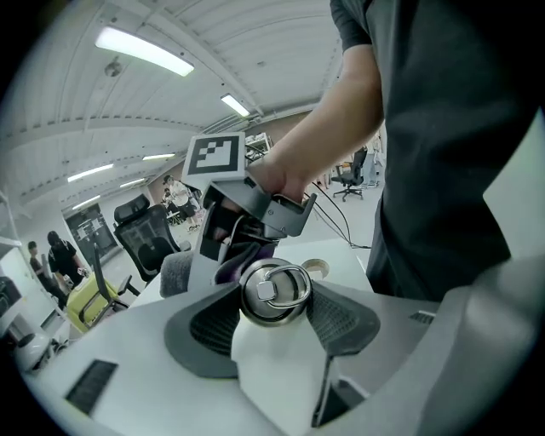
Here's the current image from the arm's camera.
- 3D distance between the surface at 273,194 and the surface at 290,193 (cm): 2
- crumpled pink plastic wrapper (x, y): Not visible
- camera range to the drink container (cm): 10
